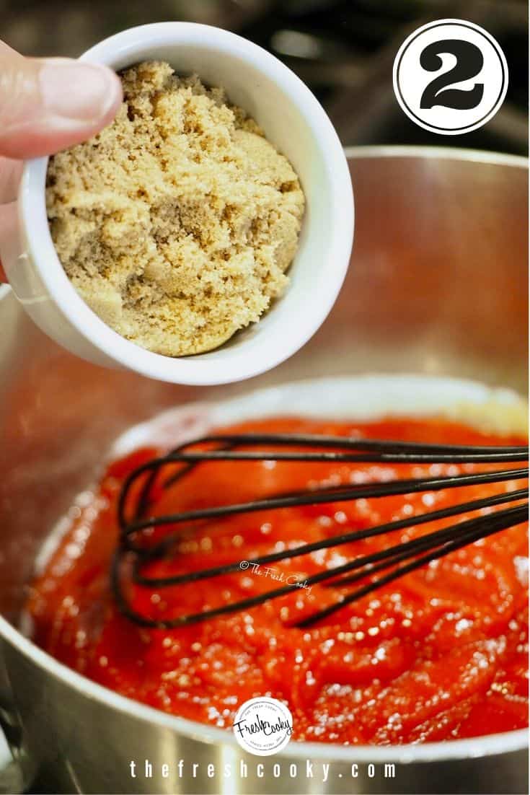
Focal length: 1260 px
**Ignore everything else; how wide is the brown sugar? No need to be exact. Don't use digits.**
Five centimetres.

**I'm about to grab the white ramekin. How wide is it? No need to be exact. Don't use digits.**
Seven centimetres.

